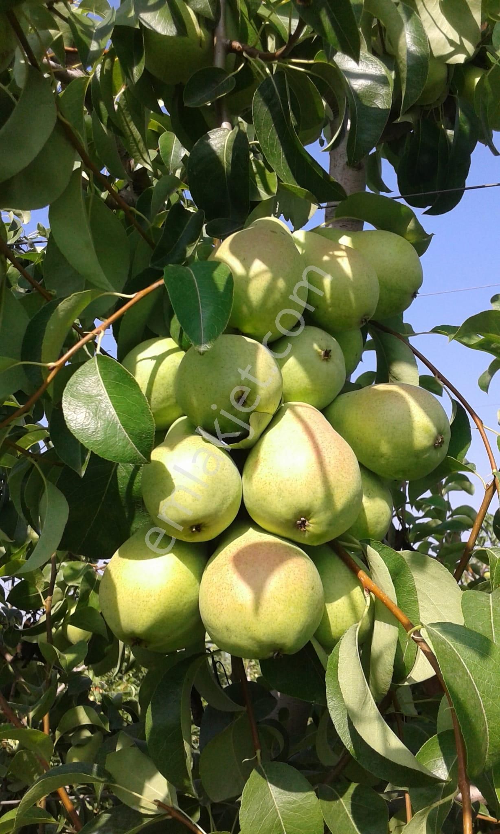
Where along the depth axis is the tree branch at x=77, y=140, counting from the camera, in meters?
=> I'd say 0.697 meters.
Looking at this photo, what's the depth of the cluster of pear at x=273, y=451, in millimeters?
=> 655 millimeters.
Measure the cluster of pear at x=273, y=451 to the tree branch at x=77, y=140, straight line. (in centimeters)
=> They're about 24.7 centimeters apart.
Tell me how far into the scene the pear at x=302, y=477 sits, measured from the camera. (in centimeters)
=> The pear at x=302, y=477 sits about 63.9 centimeters away.
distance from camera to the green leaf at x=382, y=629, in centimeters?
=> I'd estimate 65.4 centimeters.
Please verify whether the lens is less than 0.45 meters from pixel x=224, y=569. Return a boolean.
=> False
